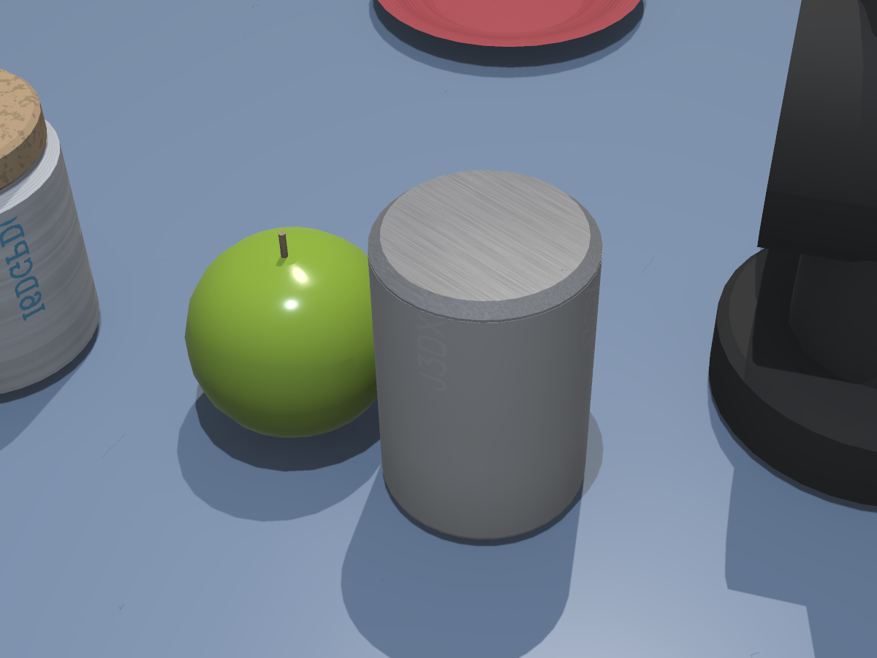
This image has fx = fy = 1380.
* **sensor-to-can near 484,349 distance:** 41.5 centimeters
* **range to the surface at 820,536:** 47.9 centimeters
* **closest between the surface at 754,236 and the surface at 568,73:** the surface at 754,236
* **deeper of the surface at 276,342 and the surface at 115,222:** the surface at 115,222
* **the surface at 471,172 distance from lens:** 45.5 centimeters
